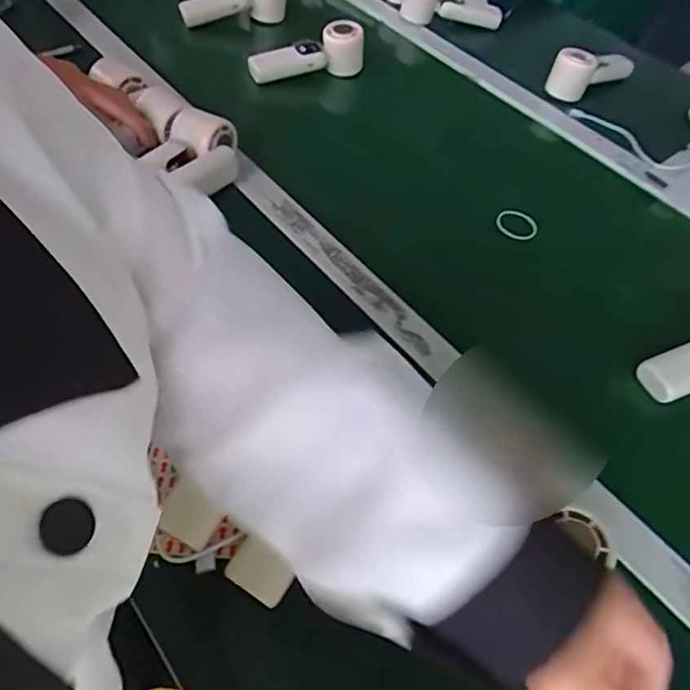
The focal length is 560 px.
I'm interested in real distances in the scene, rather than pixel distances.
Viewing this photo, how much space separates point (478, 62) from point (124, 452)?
0.888m

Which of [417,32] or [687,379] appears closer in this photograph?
[687,379]

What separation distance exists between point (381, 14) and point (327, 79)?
216 mm

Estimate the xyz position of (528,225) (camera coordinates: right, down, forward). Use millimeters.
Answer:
(213, -138, 653)

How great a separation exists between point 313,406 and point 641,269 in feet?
2.524

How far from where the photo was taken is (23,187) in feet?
0.596

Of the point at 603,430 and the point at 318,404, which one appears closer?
the point at 318,404

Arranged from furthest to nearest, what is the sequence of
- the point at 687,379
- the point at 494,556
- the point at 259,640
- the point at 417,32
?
the point at 417,32
the point at 687,379
the point at 259,640
the point at 494,556

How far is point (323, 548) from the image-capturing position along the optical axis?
0.847 feet

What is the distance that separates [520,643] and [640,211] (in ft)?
2.367

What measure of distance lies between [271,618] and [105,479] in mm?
236

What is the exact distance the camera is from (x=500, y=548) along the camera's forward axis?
22.6 cm

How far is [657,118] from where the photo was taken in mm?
900

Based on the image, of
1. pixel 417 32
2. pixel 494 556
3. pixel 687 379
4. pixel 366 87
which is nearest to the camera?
pixel 494 556

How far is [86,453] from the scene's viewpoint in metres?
0.189

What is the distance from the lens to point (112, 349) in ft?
0.623

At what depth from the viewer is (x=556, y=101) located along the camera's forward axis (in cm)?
83.9

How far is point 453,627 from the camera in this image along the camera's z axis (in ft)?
0.812

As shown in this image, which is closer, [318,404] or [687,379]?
[318,404]

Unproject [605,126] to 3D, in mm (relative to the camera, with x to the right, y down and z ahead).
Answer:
(370, -312, 800)

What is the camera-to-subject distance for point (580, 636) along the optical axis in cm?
22.8

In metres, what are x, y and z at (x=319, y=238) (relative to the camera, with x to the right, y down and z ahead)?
(-0.027, -0.115, 0.608)
